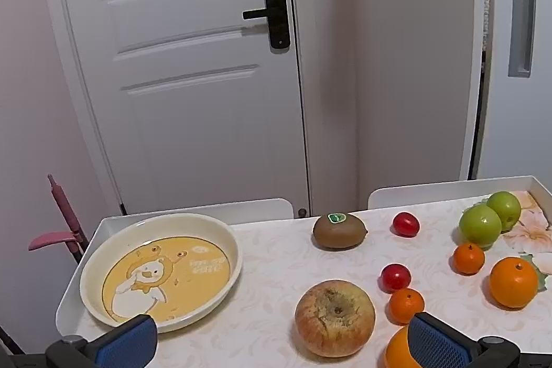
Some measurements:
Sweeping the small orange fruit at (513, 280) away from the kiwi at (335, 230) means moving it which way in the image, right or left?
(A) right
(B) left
(A) right
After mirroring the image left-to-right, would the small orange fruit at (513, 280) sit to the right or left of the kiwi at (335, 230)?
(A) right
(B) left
(B) left
